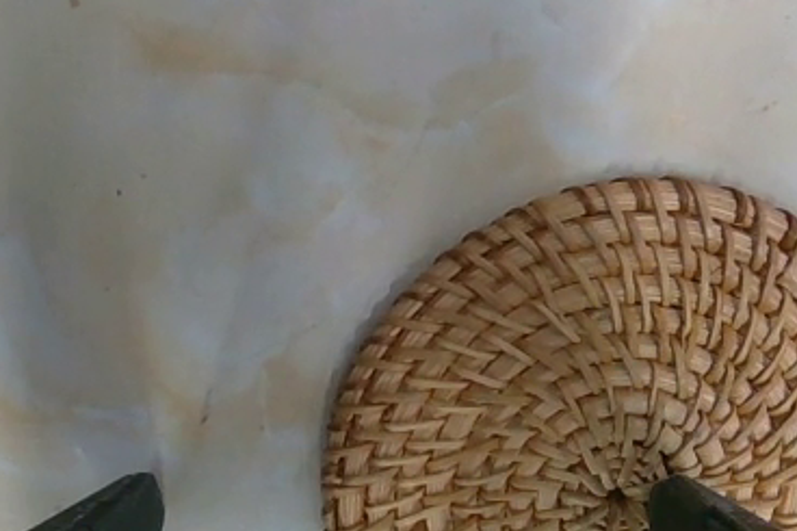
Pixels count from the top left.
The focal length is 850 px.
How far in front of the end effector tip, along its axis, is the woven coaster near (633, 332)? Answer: 1.8 cm
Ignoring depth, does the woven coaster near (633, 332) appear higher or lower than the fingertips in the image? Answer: higher
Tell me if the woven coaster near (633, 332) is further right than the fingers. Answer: yep
